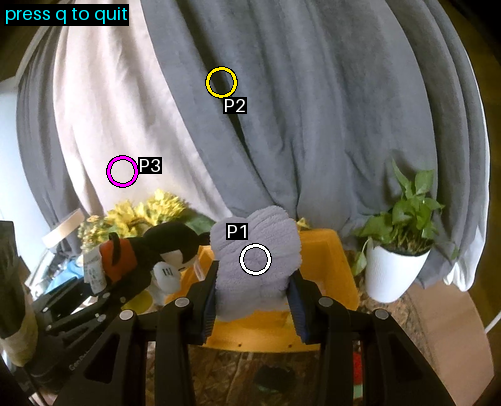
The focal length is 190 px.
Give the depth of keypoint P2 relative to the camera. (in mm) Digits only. 313
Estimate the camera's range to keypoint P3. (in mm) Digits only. 427
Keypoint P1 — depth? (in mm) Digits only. 98
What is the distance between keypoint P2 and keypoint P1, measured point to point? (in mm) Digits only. 362
